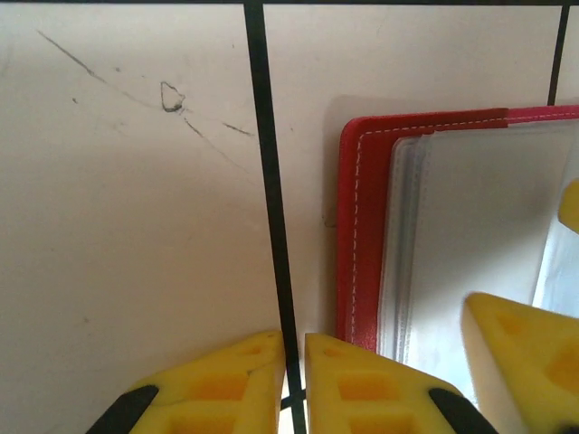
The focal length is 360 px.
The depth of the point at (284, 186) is 8.1 centimeters.
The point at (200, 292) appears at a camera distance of 7.9 centimeters.
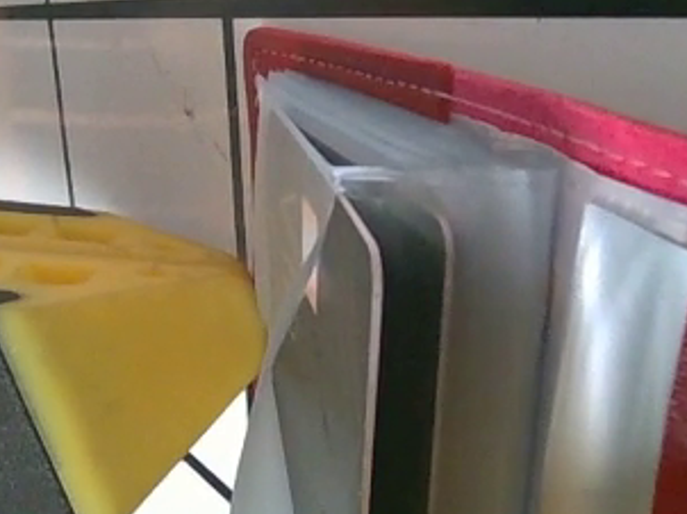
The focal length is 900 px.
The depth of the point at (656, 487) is 6.8 centimeters.
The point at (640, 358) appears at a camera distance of 7.0 centimeters.
